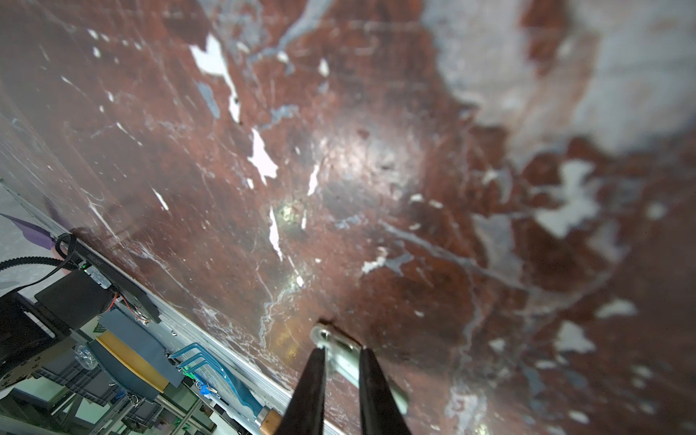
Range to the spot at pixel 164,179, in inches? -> ~4.1 in
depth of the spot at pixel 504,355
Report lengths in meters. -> ~0.064 m
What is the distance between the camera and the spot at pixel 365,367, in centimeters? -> ~7.9 cm
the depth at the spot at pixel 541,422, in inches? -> ~2.8 in
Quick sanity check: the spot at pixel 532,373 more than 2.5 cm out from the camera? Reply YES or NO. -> YES
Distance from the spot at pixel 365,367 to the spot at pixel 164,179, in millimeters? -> ~106 mm
